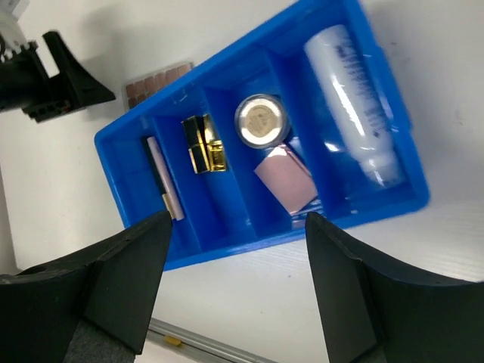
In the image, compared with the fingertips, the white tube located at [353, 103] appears higher.
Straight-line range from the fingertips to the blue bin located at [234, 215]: 25.2 cm.
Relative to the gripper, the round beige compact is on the right.
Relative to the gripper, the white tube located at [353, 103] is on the right.
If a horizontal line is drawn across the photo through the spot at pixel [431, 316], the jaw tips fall above it.
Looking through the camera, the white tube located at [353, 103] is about 27.3 cm away.
